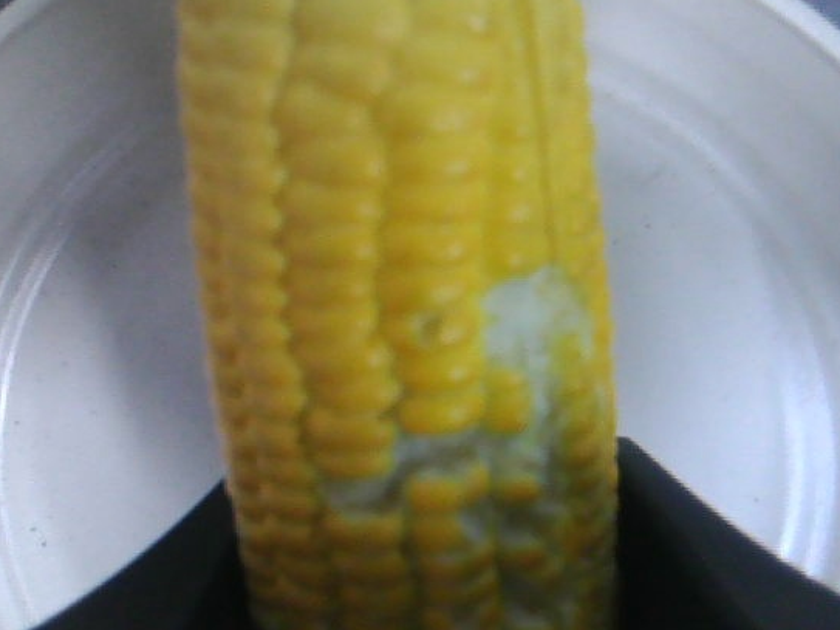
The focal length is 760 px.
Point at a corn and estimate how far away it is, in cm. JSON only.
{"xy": [398, 232], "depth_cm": 7.7}
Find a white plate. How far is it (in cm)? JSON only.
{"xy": [775, 180], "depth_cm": 12.5}
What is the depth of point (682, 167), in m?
0.13
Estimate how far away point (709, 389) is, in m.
0.13
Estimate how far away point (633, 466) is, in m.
0.10
